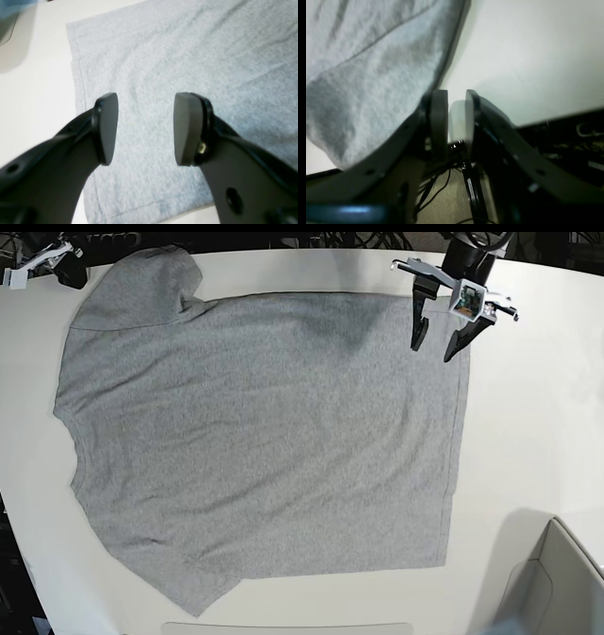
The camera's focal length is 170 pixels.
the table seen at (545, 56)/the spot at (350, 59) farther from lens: spot at (350, 59)
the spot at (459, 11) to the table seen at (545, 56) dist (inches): 3
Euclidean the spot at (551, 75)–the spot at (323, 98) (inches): 10
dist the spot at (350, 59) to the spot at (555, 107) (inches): 8
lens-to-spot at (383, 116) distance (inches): 7
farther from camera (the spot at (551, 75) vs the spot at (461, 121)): spot at (461, 121)
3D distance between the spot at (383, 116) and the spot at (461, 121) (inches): 4
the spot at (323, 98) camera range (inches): 8
